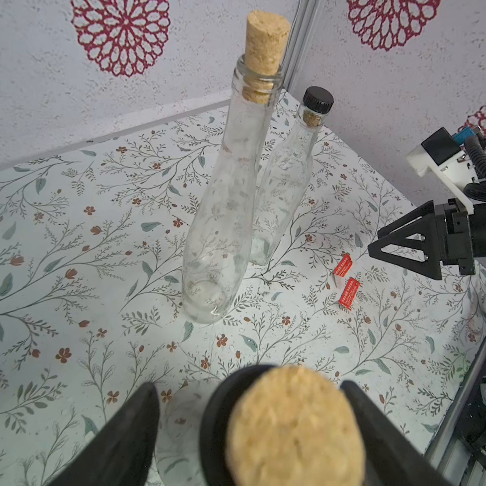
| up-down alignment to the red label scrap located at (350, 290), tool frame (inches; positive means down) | 8 |
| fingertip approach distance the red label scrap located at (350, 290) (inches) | 12 |
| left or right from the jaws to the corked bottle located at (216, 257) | left |
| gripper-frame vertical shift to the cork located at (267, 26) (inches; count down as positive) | -5 |
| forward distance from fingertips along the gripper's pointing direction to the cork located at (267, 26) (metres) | 0.10 |
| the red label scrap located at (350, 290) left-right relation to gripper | right |
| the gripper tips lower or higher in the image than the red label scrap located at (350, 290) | lower |
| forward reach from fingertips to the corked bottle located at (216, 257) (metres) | 0.16 |
